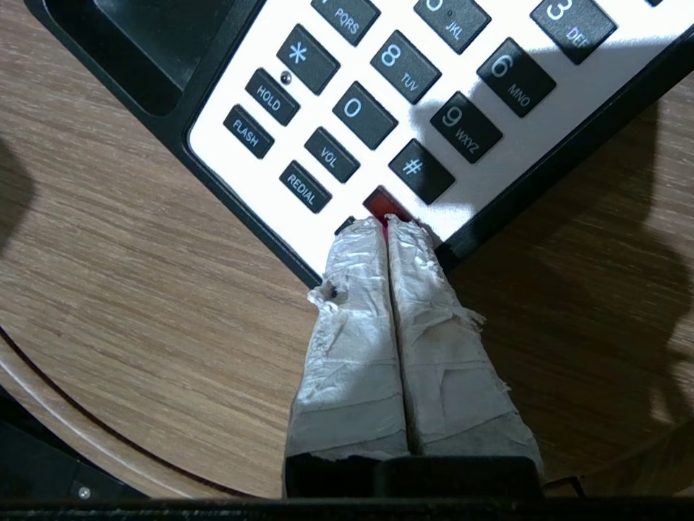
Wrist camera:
Between the spot at column 536, row 84 and the spot at column 277, row 207, the nearer to the camera turns out to be the spot at column 536, row 84.
Between the spot at column 490, row 53 and the spot at column 163, row 210, the one closer to the camera is the spot at column 490, row 53.
From where the picture was taken, the spot at column 19, row 161 is about 18.5 cm away.
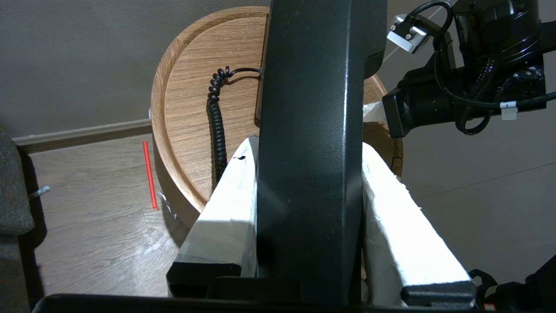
Between the spot at column 88, row 43 and the spot at column 226, row 154, the nearer to the camera turns out to be the spot at column 226, row 154.
Between the spot at column 279, row 264 and the spot at column 177, row 152, the one closer to the camera is the spot at column 279, row 264.
From where the picture was taken, the spot at column 290, row 74 is about 9.6 cm away.
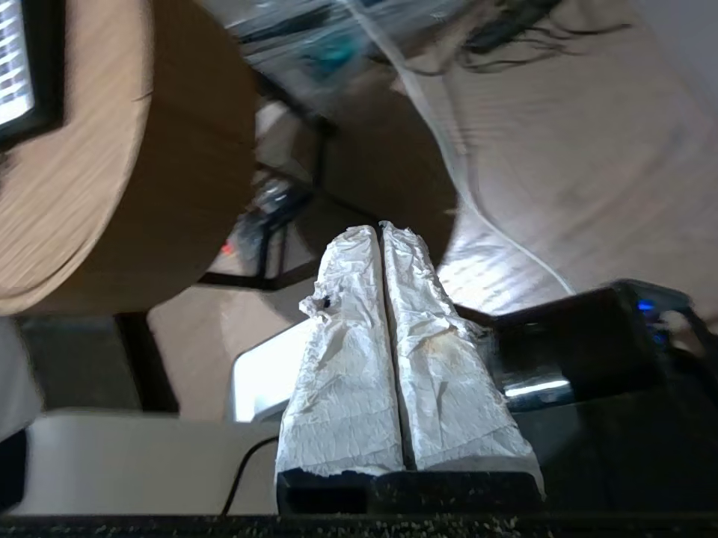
Between the spot at column 544, row 291 and the spot at column 382, row 376, the nearer to the camera turns out to be the spot at column 382, row 376.
From where the picture was taken, the spot at column 540, row 182 is about 80.6 cm away.
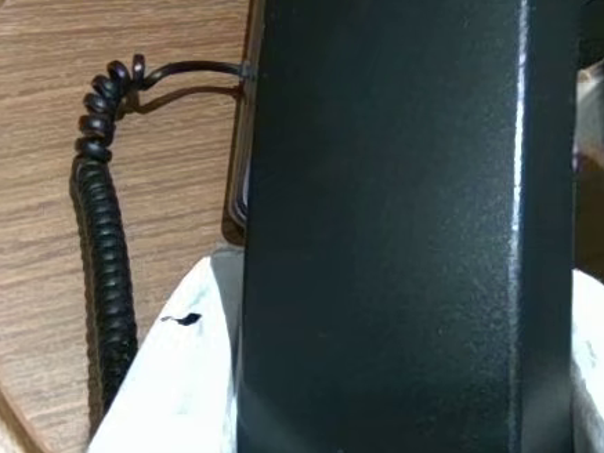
Between the spot at column 4, row 44 and the spot at column 6, row 380, the nearer to the camera turns out to be the spot at column 6, row 380.
From where the picture was taken, the spot at column 455, row 318 is about 8.8 cm away.
